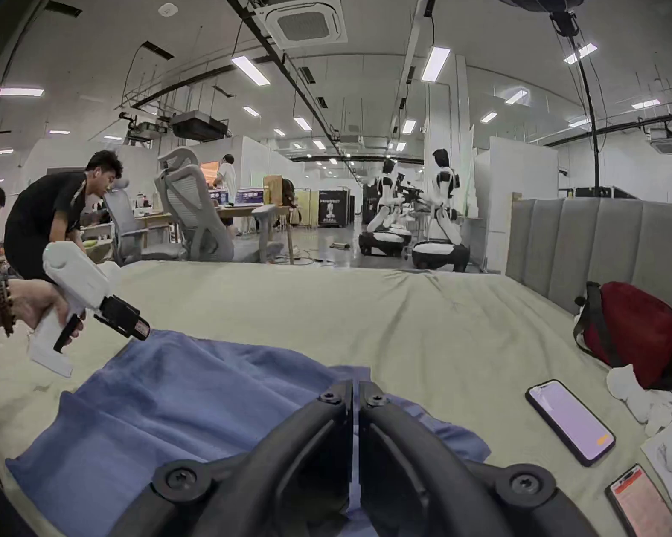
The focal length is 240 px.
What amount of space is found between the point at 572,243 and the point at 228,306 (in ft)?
3.292

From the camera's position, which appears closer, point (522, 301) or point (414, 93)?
point (522, 301)

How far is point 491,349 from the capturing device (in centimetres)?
38.2

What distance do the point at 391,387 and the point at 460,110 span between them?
6.606 m

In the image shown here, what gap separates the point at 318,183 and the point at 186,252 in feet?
25.066

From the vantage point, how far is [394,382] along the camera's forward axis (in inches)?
12.77

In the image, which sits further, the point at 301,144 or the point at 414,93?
the point at 301,144

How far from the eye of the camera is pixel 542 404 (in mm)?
217

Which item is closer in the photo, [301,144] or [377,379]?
[377,379]

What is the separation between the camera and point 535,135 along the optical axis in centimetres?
580.3

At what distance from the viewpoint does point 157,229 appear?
1.875 m

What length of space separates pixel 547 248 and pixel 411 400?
0.738m

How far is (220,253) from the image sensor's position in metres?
1.206

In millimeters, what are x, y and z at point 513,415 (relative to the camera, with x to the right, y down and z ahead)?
(229, 194, 221)

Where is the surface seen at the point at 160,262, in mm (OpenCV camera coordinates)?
(-961, -37, 1112)

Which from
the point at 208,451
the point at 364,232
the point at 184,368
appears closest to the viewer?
the point at 208,451

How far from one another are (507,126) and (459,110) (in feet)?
12.226

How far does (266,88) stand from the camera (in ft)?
21.017

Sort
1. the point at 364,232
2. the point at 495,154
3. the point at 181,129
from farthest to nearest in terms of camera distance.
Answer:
the point at 181,129 → the point at 364,232 → the point at 495,154

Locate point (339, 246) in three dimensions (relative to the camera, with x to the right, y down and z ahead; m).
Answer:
(0.069, -0.417, 4.508)

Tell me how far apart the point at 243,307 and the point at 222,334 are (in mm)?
145

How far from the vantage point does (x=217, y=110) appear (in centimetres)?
683.9

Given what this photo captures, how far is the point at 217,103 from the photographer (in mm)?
6726
